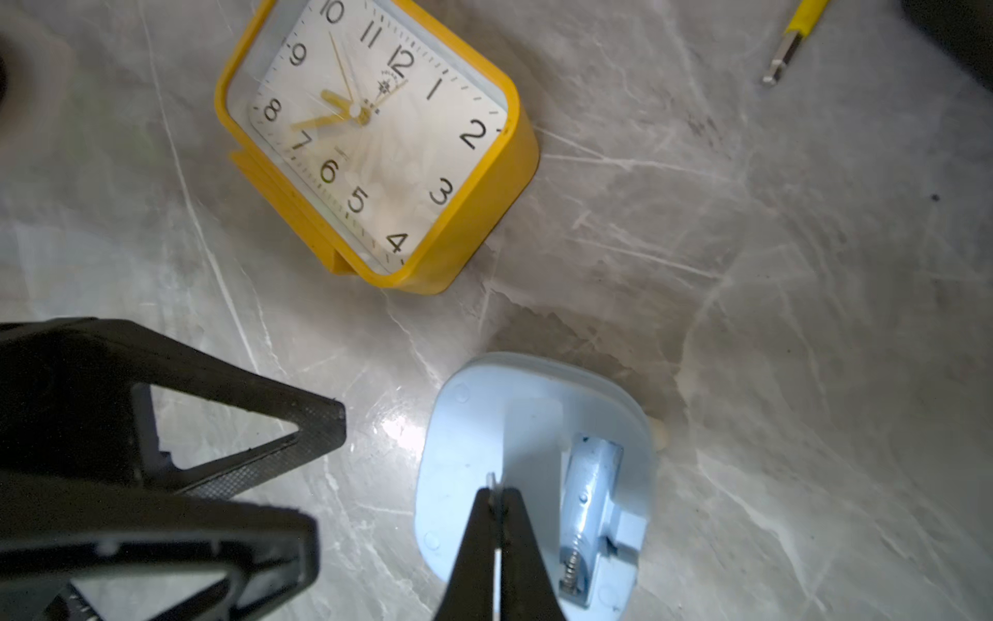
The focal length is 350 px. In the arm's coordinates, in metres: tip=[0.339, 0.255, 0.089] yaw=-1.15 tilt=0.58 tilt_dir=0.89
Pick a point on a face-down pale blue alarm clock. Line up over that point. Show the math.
Face-down pale blue alarm clock: pixel (472, 430)
Where the gripper would land: (541, 430)
Gap right in the picture ≈ -0.022 m
Gap up in the picture ≈ 0.008 m
Picture right, in the arm's axes = (cos(yaw), sin(yaw)) = (cos(-1.15), sin(-1.15)) = (0.408, -0.913)
Picture up, in the arm's axes = (-sin(yaw), cos(yaw)) = (0.913, 0.408)
Move = gap right × picture right + gap up × picture up = -0.022 × (0.408, -0.913) + 0.008 × (0.913, 0.408) = (-0.002, 0.023) m
Goal = tip + move = (0.339, 0.255) + (-0.002, 0.023) = (0.337, 0.278) m
Distance to move = √((-0.002)² + 0.023²) = 0.023 m
Lined up before moving (within 0.02 m)? 0.023 ≥ 0.02, so no
